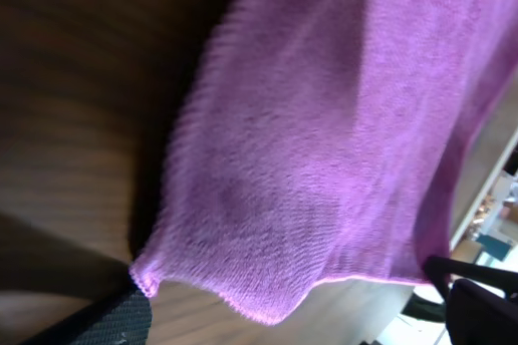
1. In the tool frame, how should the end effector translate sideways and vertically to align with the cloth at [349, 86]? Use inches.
Shift 0.9in right and 1.9in up.
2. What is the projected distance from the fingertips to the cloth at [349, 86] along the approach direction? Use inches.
Approx. 2.4in.
